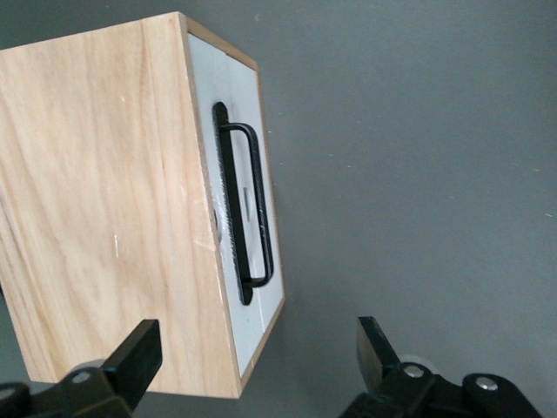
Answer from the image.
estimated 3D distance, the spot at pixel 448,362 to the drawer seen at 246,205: 38.3 centimetres
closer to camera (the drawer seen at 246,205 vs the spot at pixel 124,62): the spot at pixel 124,62
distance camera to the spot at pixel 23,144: 31.0 centimetres
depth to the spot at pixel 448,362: 48.6 centimetres
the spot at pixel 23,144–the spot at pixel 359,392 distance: 54.6 centimetres
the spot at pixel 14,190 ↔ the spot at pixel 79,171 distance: 8.0 centimetres
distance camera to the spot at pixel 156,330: 14.6 centimetres
